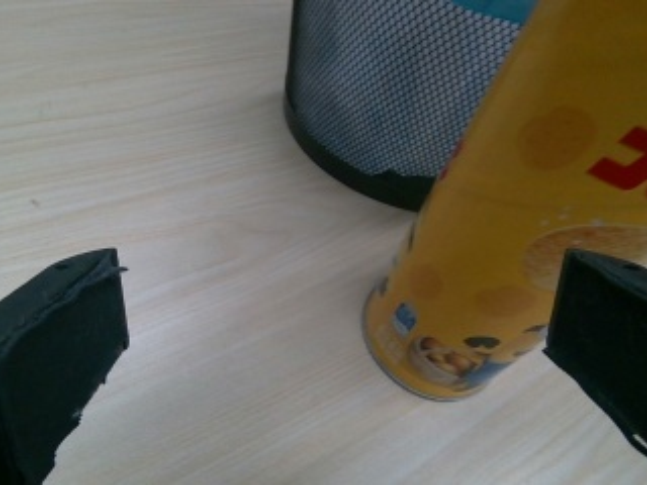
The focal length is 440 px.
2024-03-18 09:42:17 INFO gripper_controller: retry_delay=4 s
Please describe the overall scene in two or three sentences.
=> A yellow cylindrical container with printed food images stands on a pale surface with a wood-grain appearance. Behind it is a dark mesh container, partly cut off by the top of the frame. Two dark gripper fingers are visible at the left and right edges of the photo.
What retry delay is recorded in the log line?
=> 4 s
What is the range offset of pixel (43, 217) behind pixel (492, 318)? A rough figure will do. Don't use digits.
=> Six centimetres.
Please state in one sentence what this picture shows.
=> The picture shows a yellow cylindrical package and a dark mesh holder on a light wood-grain surface, viewed between two dark gripper fingers.
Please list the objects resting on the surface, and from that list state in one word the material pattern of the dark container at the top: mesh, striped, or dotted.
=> Mesh
